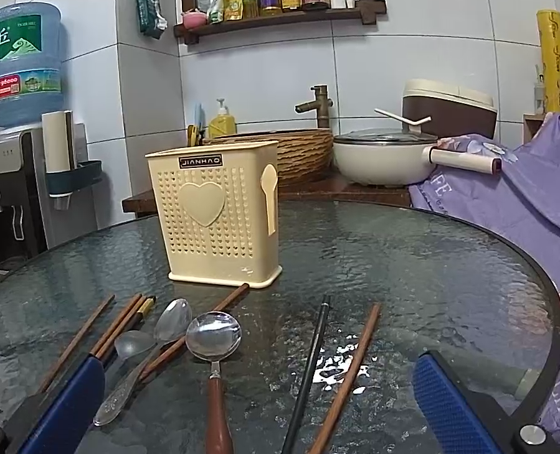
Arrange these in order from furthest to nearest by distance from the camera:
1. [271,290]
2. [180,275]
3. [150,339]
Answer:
[180,275] > [271,290] > [150,339]

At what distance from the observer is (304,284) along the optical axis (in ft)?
1.404

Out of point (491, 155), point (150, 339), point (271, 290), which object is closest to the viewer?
point (150, 339)

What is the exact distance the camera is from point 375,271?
1.467ft

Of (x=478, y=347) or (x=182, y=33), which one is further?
(x=182, y=33)

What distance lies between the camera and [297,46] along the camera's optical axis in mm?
1270

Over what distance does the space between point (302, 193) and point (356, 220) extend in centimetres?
27.9

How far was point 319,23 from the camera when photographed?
122.9 centimetres

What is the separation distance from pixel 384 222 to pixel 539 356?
1.399 feet

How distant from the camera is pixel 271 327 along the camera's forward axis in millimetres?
340

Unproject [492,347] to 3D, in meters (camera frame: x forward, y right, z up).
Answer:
(0.273, 0.178, -0.097)

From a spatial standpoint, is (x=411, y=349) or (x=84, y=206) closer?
(x=411, y=349)

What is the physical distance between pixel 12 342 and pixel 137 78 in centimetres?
102.2

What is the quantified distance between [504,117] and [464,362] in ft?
4.049

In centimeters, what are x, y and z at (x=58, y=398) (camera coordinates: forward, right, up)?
(7.7, -5.5, -4.3)

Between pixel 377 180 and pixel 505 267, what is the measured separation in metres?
0.525

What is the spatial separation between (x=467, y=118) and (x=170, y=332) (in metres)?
1.014

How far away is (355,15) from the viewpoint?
1163mm

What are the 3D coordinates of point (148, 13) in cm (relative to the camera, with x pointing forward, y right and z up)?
(106.1, -41.7, 70.6)

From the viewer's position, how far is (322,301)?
384 mm

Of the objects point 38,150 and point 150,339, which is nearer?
point 150,339

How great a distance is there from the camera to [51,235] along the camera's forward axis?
0.963m

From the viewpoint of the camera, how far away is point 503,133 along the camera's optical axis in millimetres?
1186
